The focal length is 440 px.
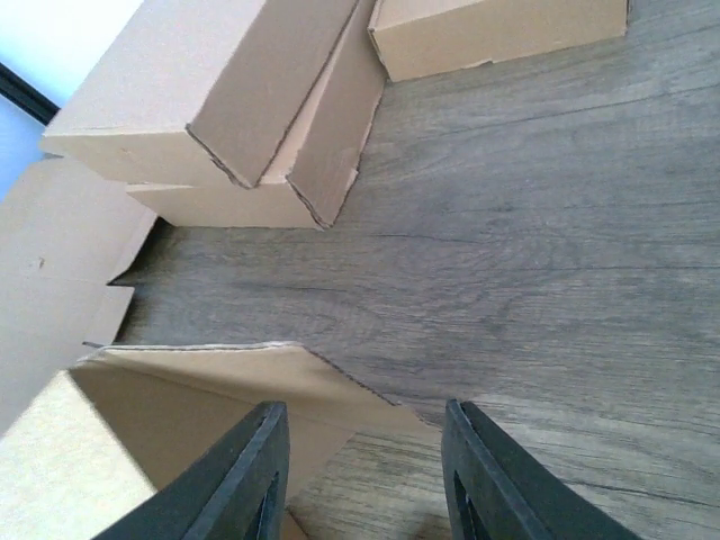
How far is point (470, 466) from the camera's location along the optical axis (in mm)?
77

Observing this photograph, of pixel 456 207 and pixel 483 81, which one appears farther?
pixel 483 81

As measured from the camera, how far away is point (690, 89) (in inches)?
10.50

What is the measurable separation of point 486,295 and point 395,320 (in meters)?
0.06

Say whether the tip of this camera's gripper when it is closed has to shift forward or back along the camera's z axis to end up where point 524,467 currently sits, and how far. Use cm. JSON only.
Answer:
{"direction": "back", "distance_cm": 3.0}

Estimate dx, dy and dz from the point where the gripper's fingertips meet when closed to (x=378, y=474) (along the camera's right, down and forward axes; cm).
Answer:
(1.0, 7.9, 14.8)

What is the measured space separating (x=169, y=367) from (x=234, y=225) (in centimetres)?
28.1

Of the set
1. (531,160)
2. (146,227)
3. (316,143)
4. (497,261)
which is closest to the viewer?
(497,261)

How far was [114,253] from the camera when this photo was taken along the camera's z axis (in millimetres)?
445

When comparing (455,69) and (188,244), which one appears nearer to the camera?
(455,69)

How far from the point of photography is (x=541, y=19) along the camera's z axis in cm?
31.0

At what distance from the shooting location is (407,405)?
254 millimetres

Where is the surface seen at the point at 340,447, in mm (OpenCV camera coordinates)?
(-10, 103, 254)

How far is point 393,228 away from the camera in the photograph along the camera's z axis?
0.32m

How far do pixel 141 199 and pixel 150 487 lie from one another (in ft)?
1.12

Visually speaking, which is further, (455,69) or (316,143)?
(455,69)

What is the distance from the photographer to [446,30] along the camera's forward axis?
33.4cm

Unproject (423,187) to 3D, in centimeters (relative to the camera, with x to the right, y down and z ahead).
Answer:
(4.8, -6.0, 32.1)

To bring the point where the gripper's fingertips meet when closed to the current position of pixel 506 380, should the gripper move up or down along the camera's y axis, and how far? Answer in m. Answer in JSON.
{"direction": "down", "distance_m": 0.026}

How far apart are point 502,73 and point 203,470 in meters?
0.36

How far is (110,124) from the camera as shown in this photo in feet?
0.98

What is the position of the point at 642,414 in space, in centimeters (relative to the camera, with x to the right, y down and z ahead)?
(13.4, 6.8, 20.4)

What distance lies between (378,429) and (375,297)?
0.278 ft

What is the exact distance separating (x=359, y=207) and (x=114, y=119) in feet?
0.60

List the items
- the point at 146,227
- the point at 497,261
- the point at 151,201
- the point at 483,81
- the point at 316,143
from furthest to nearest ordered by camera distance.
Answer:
the point at 146,227 > the point at 151,201 > the point at 483,81 > the point at 316,143 > the point at 497,261

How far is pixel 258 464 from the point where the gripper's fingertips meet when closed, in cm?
2.7

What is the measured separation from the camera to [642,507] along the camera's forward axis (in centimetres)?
18.9
